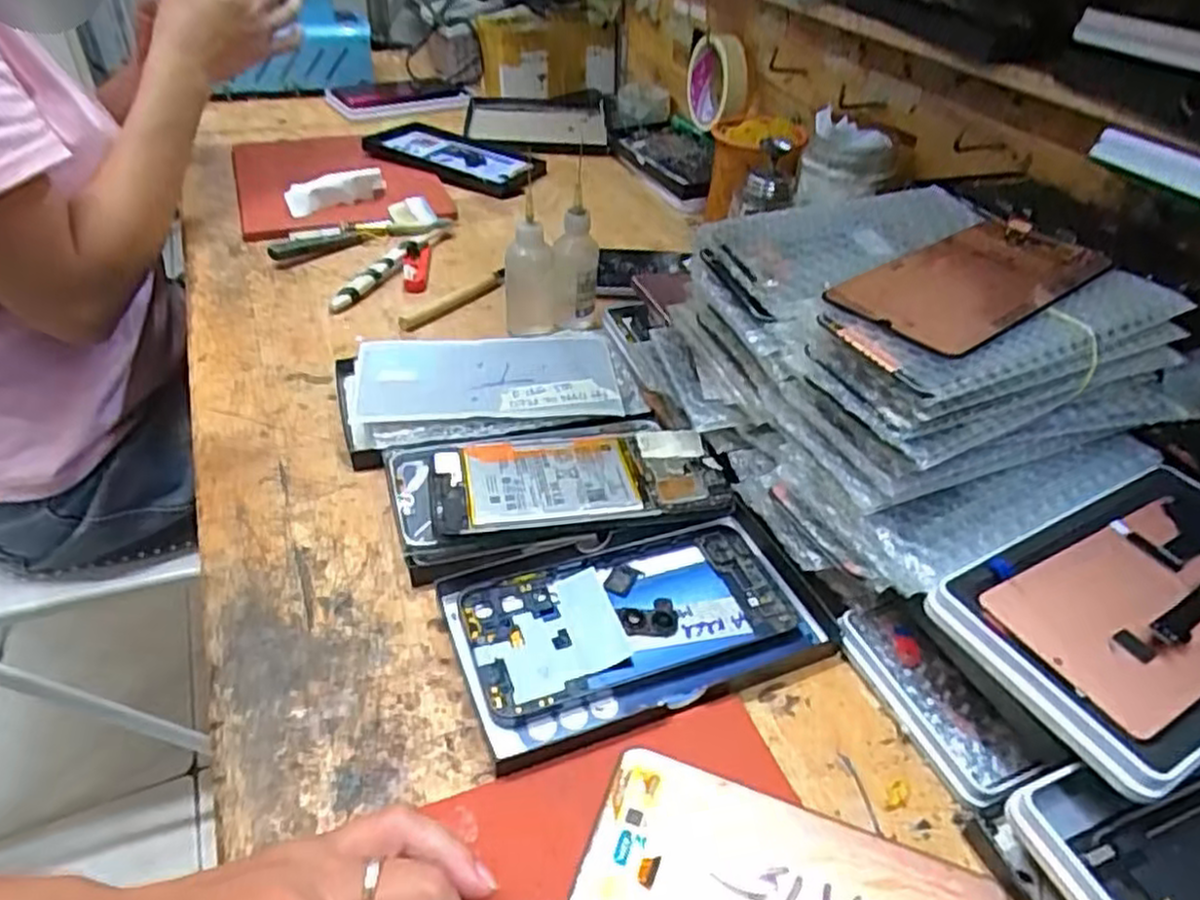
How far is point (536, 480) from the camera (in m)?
0.417
